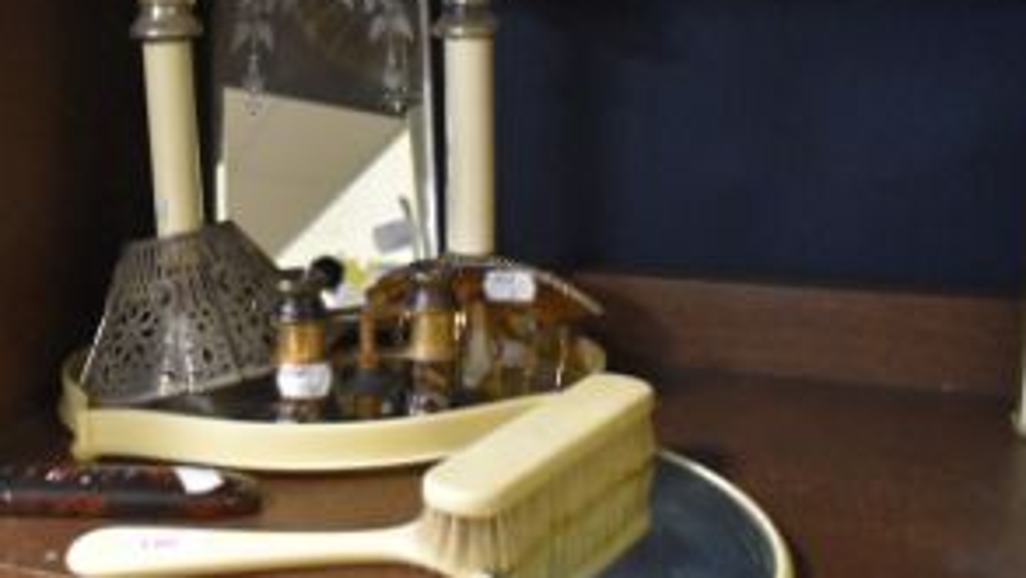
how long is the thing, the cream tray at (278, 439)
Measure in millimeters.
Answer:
252 mm or so.
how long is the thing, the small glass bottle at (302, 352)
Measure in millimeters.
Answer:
73 mm end to end.
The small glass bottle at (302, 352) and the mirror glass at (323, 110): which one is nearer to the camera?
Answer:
Going with the small glass bottle.
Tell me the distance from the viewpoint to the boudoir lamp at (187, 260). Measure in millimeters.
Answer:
Looks like 849 mm.
